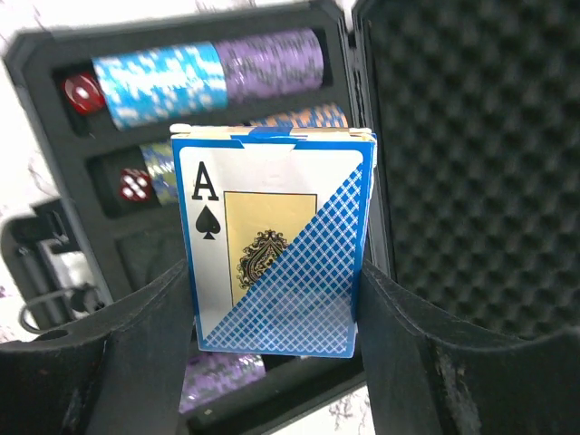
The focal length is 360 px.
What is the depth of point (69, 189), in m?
0.209
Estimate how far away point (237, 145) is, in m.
0.110
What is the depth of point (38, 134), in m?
0.197
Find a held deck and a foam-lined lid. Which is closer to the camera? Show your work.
Held deck: pixel (272, 227), depth ≈ 12.1 cm
Foam-lined lid: pixel (471, 136), depth ≈ 26.7 cm
Compare the depths: 12.1 < 26.7
Closer to the camera: held deck
